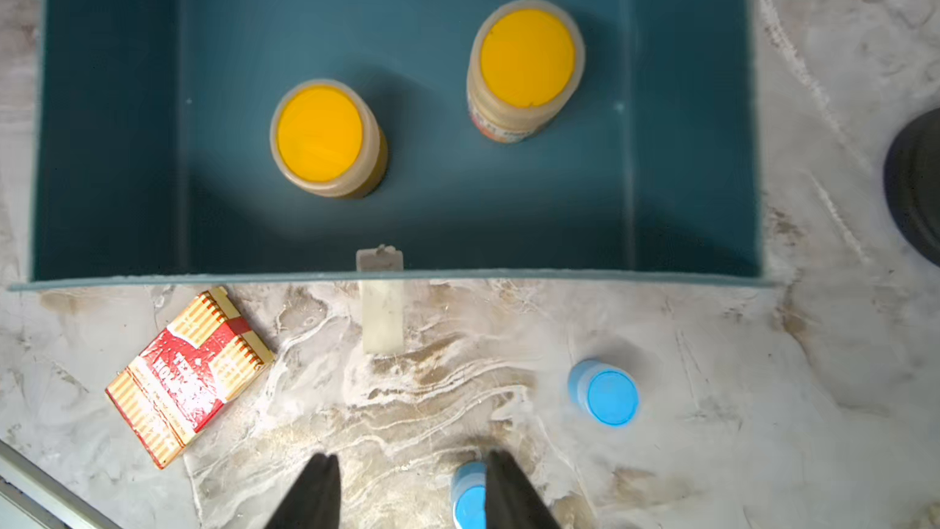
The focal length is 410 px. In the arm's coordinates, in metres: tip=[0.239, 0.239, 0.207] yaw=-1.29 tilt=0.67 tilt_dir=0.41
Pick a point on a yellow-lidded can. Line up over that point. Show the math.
Yellow-lidded can: at (330, 148)
Spot straight below the gripper: (443, 376)
Gap right in the picture ≈ -0.028 m
Gap up in the picture ≈ 0.082 m
Picture right, in the arm's axes = (cos(yaw), sin(yaw)) = (cos(-1.29), sin(-1.29)) = (0.277, -0.961)
Picture up, in the arm's axes = (-sin(yaw), cos(yaw)) = (0.961, 0.277)
Move = gap right × picture right + gap up × picture up = -0.028 × (0.277, -0.961) + 0.082 × (0.961, 0.277) = (0.071, 0.050) m
Target = tip + move = (0.239, 0.239) + (0.071, 0.050) = (0.310, 0.289) m
Distance to move = √(0.071² + 0.050²) = 0.087 m
Lined up before the move (within 0.02 m)? 0.087 ≥ 0.02, so no
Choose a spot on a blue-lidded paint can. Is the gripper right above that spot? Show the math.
Blue-lidded paint can: at (601, 387)
Spot straight below the gripper: (443, 376)
Gap right in the picture ≈ 0.094 m
Gap up in the picture ≈ -0.001 m
Picture right, in the arm's axes = (cos(yaw), sin(yaw)) = (cos(-1.29), sin(-1.29)) = (0.277, -0.961)
Picture up, in the arm's axes = (-sin(yaw), cos(yaw)) = (0.961, 0.277)
Move = gap right × picture right + gap up × picture up = 0.094 × (0.277, -0.961) + (-0.001) × (0.961, 0.277) = (0.025, -0.091) m
Target = tip + move = (0.239, 0.239) + (0.025, -0.091) = (0.264, 0.148) m
Distance to move = √(0.025² + (-0.091)²) = 0.094 m
Lined up (within 0.02 m)? 0.094 ≥ 0.02, so no
